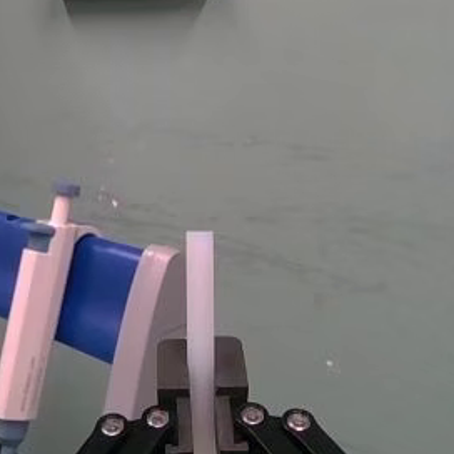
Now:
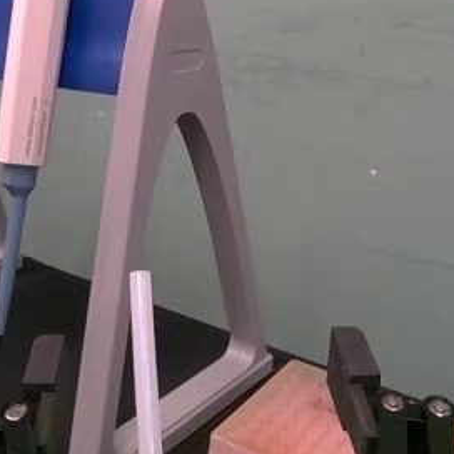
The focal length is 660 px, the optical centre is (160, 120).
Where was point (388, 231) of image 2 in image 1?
[341, 422]
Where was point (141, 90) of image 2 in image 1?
[134, 372]
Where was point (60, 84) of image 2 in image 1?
[56, 338]
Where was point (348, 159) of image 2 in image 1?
[306, 348]
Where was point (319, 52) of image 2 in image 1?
[283, 245]
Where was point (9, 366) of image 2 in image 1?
out of view
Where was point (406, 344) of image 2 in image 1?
out of view
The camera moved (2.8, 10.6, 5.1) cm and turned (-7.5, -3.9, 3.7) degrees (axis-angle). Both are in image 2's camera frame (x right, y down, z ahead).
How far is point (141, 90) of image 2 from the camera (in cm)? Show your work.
In image 1: (134, 372)
Lens distortion: small
Without the rotation = (134, 372) rotated by (7.5, 3.9, -3.7) degrees = (192, 277)
Disparity in y = 277 - 90 = 187 px
Pixels from centre = 277 - 120 = 157 px
Depth = (focal length * move down - pixels from centre * move ahead) / disparity = (660 * 10.6 - 157 * 5.1) / 187 = (6996 - 800.7) / 187 = 6195.3 / 187 = 33.1 cm
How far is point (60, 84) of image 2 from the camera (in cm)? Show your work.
In image 1: (56, 338)
Lens distortion: small
Without the rotation = (56, 338) rotated by (7.5, 3.9, -3.7) degrees = (115, 249)
Disparity in y = 249 - 84 = 165 px
Pixels from centre = 249 - 120 = 129 px
Depth = (focal length * move down - pixels from centre * move ahead) / disparity = (660 * 10.6 - 129 * 5.1) / 165 = (6996 - 657.9) / 165 = 6338.1 / 165 = 38.4 cm
